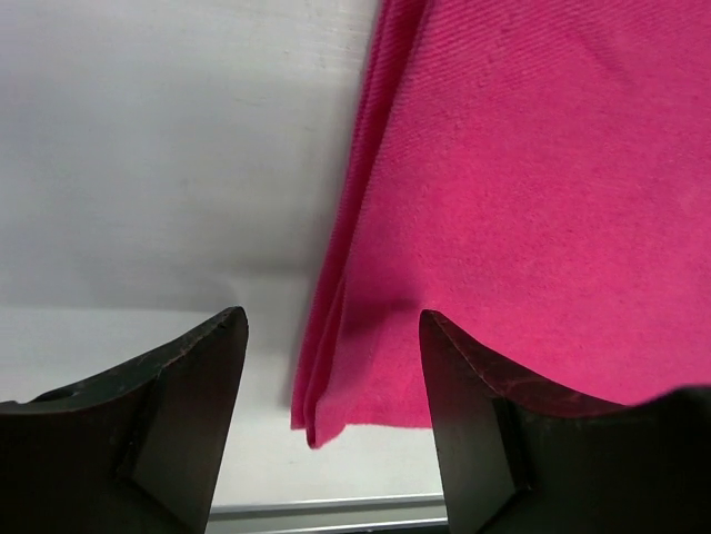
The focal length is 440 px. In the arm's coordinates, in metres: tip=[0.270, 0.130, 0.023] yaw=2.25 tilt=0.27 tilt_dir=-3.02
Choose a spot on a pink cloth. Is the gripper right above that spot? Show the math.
Pink cloth: at (527, 199)
Going straight down, the gripper lands at: (331, 318)
Error right in the picture: about 0.063 m
Error up in the picture: about 0.039 m
Picture right, in the arm's axes = (cos(yaw), sin(yaw)) = (cos(2.25), sin(2.25)) = (-0.628, 0.778)
Picture up, in the arm's axes = (-sin(yaw), cos(yaw)) = (-0.778, -0.628)
Move = error right * picture right + error up * picture up = 0.063 * (-0.628, 0.778) + 0.039 * (-0.778, -0.628) = (-0.070, 0.025) m
Target = tip + move = (0.270, 0.130) + (-0.070, 0.025) = (0.200, 0.155) m
Distance to move = sqrt((-0.070)^2 + 0.025^2) = 0.074 m
Lined up (within 0.02 m)? 0.074 >= 0.02, so no
